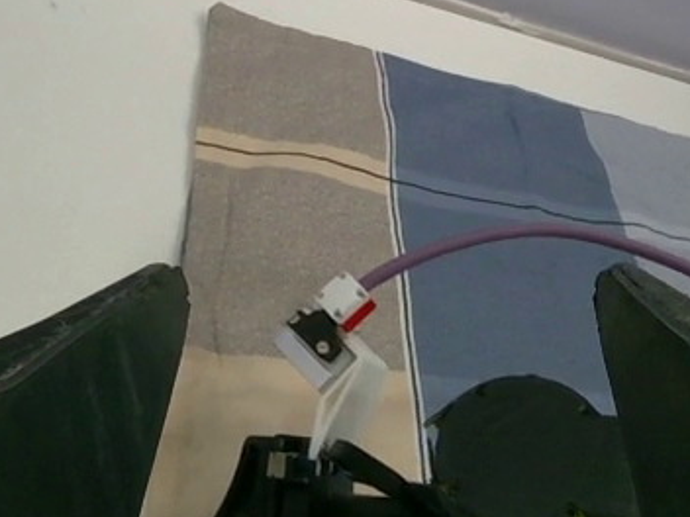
the cloth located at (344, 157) distance to camera:
22.1 inches
the cloth horizontal side vs hand:
left
